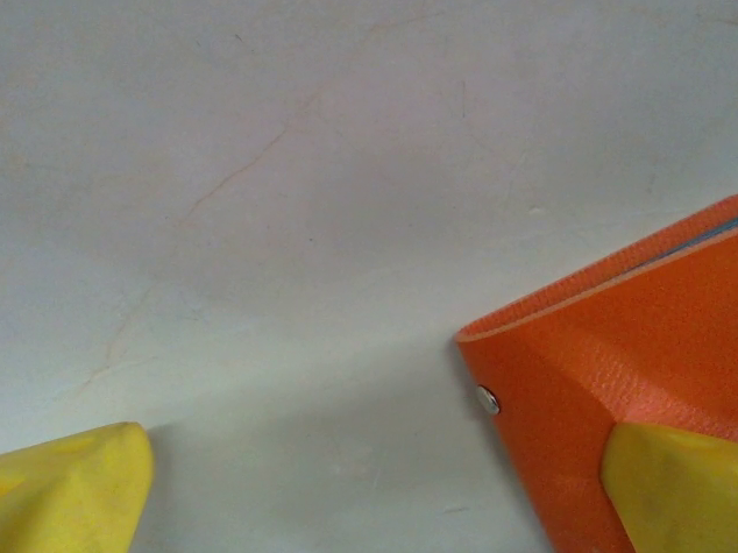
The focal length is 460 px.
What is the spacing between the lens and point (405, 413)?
10.1 centimetres

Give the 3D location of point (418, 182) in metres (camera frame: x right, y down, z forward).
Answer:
(0.010, -0.019, 0.093)

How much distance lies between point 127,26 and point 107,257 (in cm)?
4.6

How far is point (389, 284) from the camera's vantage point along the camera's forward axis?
0.096 metres

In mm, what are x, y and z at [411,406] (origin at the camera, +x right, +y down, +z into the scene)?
(9, 29, 100)

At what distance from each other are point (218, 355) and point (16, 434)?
50 millimetres

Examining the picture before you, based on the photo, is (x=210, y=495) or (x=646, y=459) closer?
(x=646, y=459)

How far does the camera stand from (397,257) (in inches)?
3.75

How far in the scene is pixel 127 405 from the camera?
101mm

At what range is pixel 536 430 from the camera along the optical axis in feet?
0.301

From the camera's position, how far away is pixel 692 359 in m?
0.087

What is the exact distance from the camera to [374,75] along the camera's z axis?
9.0 cm

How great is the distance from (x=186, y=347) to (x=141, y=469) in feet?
0.083

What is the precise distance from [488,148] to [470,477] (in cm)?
7.2

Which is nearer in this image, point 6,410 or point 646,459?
point 646,459

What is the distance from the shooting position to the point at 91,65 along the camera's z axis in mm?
90

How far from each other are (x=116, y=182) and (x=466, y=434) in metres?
0.092

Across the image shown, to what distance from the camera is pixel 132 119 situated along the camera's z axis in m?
0.091

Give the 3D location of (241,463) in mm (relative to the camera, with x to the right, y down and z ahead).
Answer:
(-29, 42, 103)

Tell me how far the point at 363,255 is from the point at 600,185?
0.051 metres
